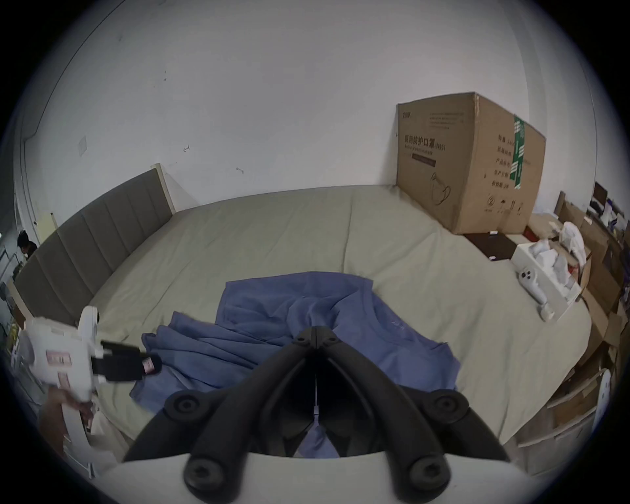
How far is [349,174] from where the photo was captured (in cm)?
99.8

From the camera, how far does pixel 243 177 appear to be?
0.991 metres

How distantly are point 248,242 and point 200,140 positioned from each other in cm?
81.4

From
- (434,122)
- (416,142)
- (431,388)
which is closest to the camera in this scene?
(431,388)

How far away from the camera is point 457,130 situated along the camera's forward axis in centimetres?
40.1

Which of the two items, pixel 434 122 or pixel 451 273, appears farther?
pixel 434 122

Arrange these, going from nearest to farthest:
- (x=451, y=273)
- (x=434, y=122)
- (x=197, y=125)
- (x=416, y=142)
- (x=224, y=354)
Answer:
1. (x=224, y=354)
2. (x=451, y=273)
3. (x=434, y=122)
4. (x=416, y=142)
5. (x=197, y=125)

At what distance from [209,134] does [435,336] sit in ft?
4.249

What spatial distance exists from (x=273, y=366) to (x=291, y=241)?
1.661 ft

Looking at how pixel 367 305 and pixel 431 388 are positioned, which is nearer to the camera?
pixel 431 388

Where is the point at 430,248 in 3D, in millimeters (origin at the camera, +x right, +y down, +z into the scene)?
(337, -12, 479)

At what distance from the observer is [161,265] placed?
1.734 feet

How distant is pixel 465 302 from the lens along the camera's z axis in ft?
1.029

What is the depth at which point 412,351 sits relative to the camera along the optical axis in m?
0.244

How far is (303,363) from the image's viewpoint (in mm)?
76

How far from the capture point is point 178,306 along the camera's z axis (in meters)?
0.376

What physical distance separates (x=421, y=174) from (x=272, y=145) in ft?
2.535

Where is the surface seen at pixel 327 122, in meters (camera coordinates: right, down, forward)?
(0.069, -0.687, 0.829)

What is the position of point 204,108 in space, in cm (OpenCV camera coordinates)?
(-62.7, -81.7, 72.1)

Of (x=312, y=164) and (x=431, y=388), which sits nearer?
(x=431, y=388)

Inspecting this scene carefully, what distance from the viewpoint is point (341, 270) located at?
17.30 inches

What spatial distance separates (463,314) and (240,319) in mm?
461

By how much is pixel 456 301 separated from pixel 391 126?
96.0 cm
